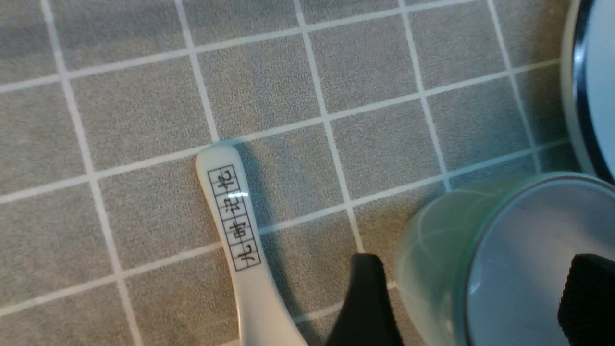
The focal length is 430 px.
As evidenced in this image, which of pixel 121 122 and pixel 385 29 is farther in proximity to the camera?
pixel 385 29

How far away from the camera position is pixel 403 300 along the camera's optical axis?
17.8 cm

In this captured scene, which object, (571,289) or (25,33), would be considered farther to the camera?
(25,33)

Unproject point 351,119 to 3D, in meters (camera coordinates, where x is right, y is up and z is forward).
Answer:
(0.017, 0.024, 0.176)

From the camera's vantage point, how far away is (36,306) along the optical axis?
146 mm

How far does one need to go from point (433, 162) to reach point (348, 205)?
4.2 cm

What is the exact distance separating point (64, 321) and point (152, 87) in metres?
0.086

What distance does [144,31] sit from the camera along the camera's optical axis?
157 millimetres

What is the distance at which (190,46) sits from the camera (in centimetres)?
16.0

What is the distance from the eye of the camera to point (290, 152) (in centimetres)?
16.9

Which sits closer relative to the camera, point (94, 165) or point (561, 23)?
point (94, 165)

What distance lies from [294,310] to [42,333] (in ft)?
0.285

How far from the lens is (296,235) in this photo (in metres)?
0.169

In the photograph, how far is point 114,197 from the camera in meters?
0.153

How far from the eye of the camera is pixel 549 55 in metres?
0.200

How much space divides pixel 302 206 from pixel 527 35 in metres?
0.130

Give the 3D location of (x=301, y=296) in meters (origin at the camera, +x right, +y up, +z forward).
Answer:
(-0.003, -0.046, 0.168)
